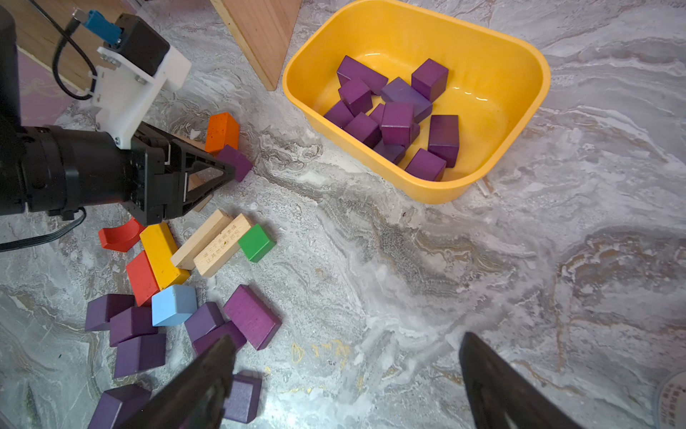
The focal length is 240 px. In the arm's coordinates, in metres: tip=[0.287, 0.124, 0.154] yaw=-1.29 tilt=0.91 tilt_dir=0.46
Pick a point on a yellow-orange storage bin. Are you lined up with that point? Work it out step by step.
Yellow-orange storage bin: pixel (501, 73)
Spot straight below the gripper: (378, 336)
Gap right in the picture ≈ 0.139 m
Gap up in the picture ≈ 0.226 m
Picture right, in the arm's axes = (cos(yaw), sin(yaw)) = (cos(-1.29), sin(-1.29)) = (0.277, -0.961)
Picture up, in the arm's axes = (-sin(yaw), cos(yaw)) = (0.961, 0.277)
Move = gap right × picture right + gap up × picture up = 0.139 × (0.277, -0.961) + 0.226 × (0.961, 0.277) = (0.256, -0.071) m
Target = tip + move = (0.287, 0.124) + (0.256, -0.071) = (0.543, 0.053) m
Length of the move = √(0.256² + (-0.071)²) = 0.266 m
Lined up (within 0.02 m)? 0.266 ≥ 0.02, so no
